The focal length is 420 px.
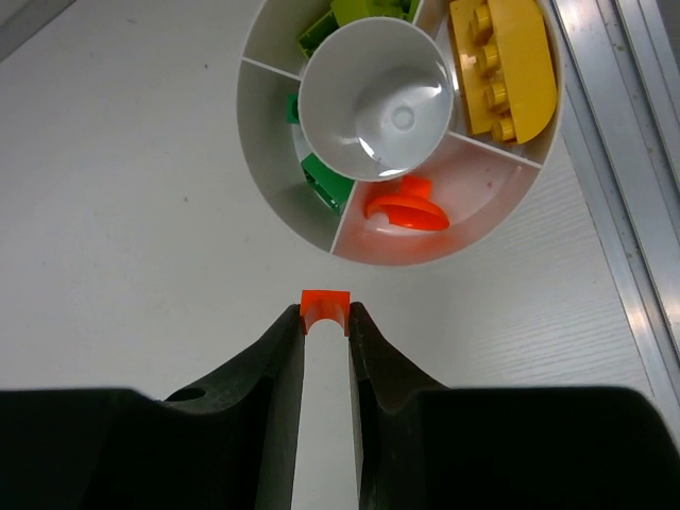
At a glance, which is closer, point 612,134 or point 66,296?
point 612,134

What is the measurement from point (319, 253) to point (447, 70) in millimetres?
181

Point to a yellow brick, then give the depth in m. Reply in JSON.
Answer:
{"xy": [505, 69], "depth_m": 0.175}

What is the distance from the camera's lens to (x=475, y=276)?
28.7 centimetres

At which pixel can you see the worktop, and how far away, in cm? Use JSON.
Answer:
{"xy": [128, 213], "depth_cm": 35.1}

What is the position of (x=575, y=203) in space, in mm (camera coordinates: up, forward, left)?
(34, 261, -146)

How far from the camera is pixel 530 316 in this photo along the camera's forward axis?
0.930 feet

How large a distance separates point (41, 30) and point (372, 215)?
1.027ft

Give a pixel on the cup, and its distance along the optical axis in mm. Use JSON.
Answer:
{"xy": [400, 102], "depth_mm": 251}

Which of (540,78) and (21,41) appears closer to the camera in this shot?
(540,78)

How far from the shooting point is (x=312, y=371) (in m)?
0.090

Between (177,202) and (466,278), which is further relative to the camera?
(177,202)

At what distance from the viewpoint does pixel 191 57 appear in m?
0.306

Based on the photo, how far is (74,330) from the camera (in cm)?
39.8

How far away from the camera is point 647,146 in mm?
257

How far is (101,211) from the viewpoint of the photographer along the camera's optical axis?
0.358 meters

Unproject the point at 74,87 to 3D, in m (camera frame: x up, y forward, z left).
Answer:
(0.139, 0.338, 0.217)

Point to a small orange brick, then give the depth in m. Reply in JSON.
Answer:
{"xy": [325, 306], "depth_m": 0.138}

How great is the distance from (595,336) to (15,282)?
1.652 feet

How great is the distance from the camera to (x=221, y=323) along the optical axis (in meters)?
0.352

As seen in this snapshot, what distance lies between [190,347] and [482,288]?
0.249 meters
